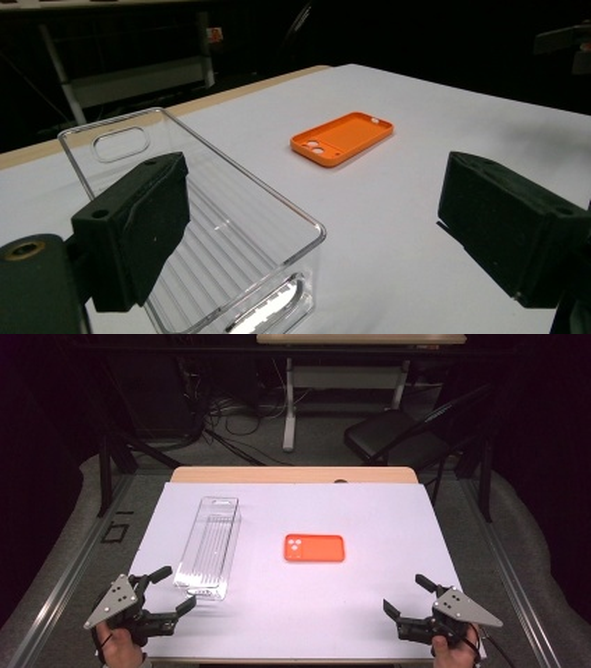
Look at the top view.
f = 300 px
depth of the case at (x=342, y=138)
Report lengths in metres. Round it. about 0.43 m
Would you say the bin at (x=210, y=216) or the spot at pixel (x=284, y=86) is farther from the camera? the spot at pixel (x=284, y=86)
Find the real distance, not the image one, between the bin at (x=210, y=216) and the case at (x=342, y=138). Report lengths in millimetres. about 220 mm
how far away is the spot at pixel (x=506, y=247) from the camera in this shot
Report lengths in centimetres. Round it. about 7 cm
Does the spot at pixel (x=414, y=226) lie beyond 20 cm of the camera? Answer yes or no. yes
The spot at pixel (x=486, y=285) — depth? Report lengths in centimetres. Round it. about 23 cm
